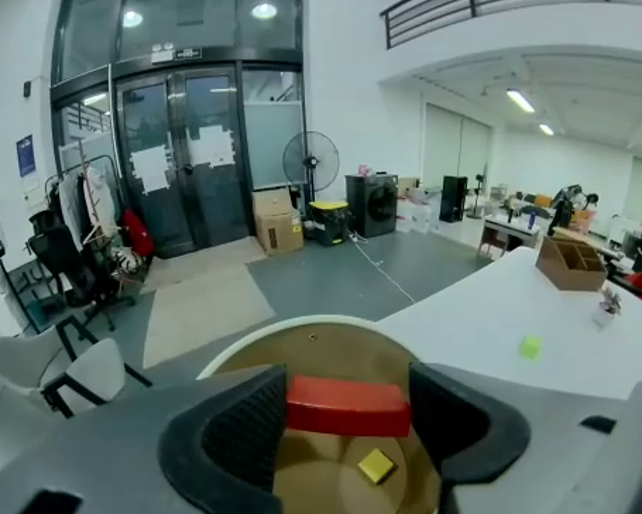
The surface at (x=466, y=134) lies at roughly 424 cm from the camera.
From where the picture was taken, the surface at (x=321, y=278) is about 205 cm away.
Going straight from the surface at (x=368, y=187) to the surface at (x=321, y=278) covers 144 cm.
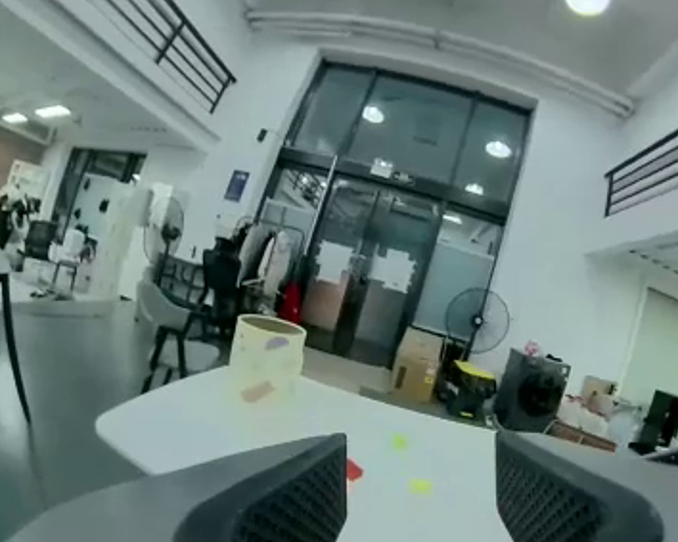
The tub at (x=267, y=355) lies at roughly 68 cm from the camera.
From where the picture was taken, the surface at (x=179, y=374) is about 160 cm away.
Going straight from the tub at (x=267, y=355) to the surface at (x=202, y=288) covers 376 cm.
